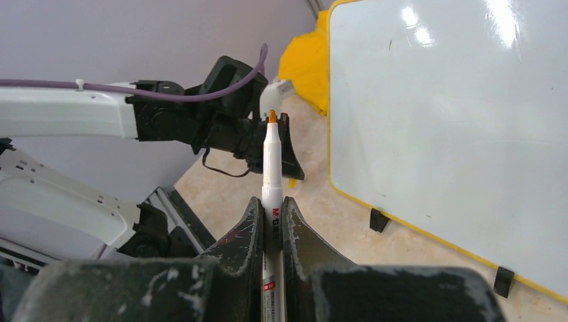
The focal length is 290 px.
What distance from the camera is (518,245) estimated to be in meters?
0.277

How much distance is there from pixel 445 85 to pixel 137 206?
0.484 metres

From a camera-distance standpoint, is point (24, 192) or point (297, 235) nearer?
point (297, 235)

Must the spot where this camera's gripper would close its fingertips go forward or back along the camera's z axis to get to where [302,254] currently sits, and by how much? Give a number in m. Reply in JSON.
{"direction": "back", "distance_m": 0.071}

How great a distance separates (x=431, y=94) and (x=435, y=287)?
1.047 feet

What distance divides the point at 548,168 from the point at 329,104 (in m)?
0.261

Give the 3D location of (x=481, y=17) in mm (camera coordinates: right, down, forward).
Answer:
(172, -127, 250)

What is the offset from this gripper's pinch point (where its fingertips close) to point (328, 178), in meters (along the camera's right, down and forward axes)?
(0.078, 0.006, 0.333)

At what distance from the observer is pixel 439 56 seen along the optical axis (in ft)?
0.941

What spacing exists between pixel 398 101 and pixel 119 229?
44.0cm

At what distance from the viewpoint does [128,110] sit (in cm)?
34.5

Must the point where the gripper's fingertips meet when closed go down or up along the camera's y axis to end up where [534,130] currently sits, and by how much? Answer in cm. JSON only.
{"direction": "up", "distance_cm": 4.8}

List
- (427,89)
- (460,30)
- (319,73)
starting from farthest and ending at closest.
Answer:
1. (319,73)
2. (427,89)
3. (460,30)

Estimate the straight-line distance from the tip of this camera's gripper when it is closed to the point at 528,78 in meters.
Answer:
0.241

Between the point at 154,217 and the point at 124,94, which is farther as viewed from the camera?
the point at 154,217

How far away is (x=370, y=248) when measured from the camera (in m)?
0.411

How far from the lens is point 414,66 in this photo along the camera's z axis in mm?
311

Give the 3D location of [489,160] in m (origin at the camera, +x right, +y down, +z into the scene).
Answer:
(0.199, -0.002, 0.277)

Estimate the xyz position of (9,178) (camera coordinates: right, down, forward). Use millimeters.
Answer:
(-345, 20, 359)

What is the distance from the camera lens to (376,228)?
40.5cm

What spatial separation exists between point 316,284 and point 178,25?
81.1 centimetres

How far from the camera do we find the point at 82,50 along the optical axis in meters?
0.619

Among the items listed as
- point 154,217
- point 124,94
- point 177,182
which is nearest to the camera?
point 124,94

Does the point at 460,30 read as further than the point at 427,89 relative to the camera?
No

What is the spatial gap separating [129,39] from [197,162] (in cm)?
33.4

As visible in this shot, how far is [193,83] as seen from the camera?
2.558 feet

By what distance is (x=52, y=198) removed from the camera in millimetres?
393
